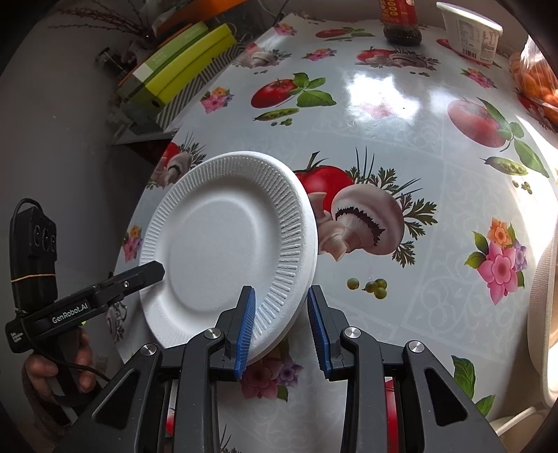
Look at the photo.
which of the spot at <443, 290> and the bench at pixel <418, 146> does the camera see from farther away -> The bench at pixel <418, 146>.
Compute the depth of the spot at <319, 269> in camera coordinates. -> 0.139 metres.
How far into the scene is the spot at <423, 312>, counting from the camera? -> 0.101 metres.
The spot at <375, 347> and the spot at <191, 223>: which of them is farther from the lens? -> The spot at <191, 223>.
